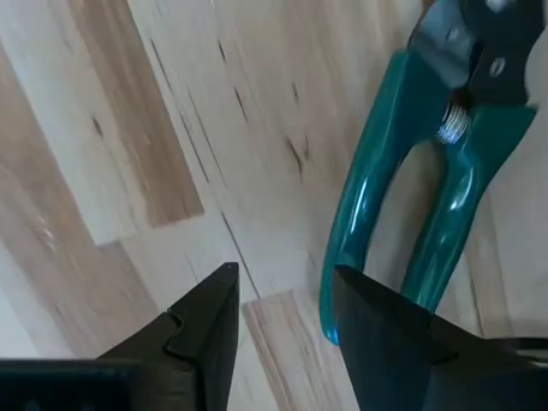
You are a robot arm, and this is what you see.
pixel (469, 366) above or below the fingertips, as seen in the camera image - below
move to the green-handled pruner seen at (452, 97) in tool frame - right: 2.0in / up: 2.0in / forward: 1.0in
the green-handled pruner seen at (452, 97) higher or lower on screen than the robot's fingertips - higher
